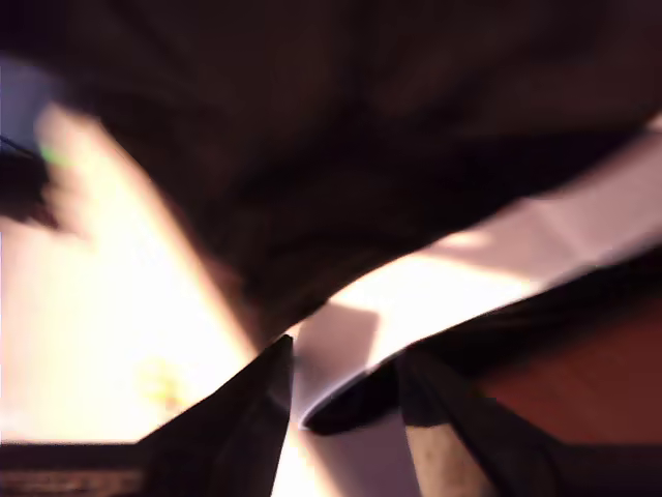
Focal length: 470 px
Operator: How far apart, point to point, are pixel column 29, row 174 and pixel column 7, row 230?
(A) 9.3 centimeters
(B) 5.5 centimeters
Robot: (B) 5.5 centimeters
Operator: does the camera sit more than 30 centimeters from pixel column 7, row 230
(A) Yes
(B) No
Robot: (A) Yes
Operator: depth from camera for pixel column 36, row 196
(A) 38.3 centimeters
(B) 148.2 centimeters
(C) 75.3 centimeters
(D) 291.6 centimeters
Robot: (A) 38.3 centimeters
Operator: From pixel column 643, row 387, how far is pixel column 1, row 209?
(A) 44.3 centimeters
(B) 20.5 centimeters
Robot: (A) 44.3 centimeters
